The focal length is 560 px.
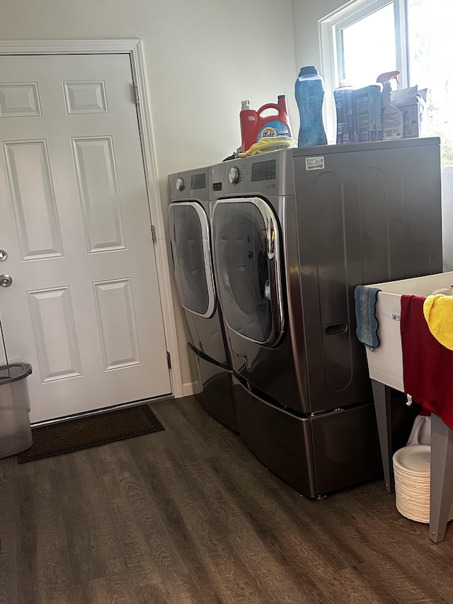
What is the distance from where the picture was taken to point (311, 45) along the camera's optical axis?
305 centimetres

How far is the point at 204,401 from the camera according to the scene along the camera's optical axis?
3104 millimetres

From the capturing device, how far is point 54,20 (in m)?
2.79

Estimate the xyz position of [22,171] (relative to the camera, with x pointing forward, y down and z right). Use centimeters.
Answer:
(287, -67, -104)

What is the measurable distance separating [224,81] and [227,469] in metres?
2.06

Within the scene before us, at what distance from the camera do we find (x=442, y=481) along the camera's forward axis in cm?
173

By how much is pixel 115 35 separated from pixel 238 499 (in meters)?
2.34

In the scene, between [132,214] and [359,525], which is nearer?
[359,525]

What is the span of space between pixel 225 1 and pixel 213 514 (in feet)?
8.51

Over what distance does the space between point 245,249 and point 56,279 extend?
132 centimetres

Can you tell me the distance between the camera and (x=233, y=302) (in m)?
2.33

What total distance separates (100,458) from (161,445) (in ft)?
0.94

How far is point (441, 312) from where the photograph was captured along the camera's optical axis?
1.60 meters

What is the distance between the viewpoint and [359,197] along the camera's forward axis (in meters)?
1.95

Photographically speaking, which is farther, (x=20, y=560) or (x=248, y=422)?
(x=248, y=422)

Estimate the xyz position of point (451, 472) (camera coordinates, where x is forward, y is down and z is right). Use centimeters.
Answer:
(173, 52, 69)

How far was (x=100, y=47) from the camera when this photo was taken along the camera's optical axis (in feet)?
9.43

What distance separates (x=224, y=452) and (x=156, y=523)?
578mm

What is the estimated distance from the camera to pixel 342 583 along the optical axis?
167 cm

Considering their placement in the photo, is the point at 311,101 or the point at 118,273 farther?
the point at 118,273

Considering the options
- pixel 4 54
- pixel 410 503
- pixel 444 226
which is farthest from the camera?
pixel 4 54

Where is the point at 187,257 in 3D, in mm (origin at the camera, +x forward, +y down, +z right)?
(2807, -222, -196)

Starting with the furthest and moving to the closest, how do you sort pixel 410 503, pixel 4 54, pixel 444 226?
1. pixel 4 54
2. pixel 444 226
3. pixel 410 503
